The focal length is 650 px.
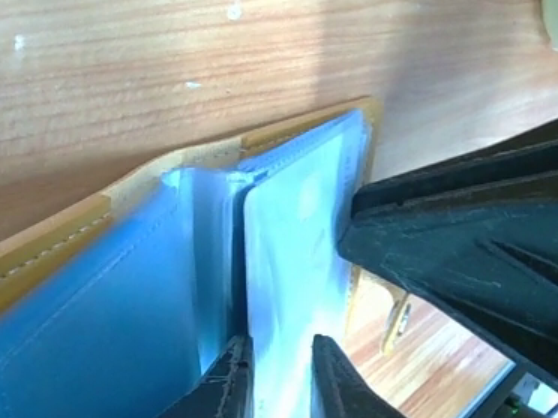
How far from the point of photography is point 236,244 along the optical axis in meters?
0.137

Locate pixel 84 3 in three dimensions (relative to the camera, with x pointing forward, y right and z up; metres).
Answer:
(0.105, -0.030, 0.032)

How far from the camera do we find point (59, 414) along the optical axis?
0.104 m

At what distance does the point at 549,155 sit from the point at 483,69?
0.086m

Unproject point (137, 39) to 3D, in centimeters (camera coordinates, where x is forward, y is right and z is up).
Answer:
(11.5, -2.4, 2.9)

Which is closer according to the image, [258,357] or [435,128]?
[258,357]

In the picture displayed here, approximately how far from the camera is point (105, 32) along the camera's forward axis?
0.109 m

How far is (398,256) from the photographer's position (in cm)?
16.8

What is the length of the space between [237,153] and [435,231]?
5.3 centimetres

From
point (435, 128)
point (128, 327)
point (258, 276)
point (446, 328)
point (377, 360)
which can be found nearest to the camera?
point (128, 327)

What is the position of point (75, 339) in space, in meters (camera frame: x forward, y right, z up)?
(0.106, -0.034, -0.022)

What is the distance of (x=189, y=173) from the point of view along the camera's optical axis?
132 mm

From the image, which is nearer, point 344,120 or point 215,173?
point 215,173

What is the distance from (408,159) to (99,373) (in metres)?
0.133

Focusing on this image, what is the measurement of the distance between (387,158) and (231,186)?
83 millimetres

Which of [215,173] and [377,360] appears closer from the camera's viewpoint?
[215,173]

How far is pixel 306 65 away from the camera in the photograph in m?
0.155

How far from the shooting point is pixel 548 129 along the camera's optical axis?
16.6cm

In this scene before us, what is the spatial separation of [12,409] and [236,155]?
7.2 centimetres

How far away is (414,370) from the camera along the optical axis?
30.3 centimetres

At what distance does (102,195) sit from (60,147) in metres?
0.013

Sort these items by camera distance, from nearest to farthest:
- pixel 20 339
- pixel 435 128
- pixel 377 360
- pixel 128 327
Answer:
pixel 20 339
pixel 128 327
pixel 435 128
pixel 377 360

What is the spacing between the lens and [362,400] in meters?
0.100
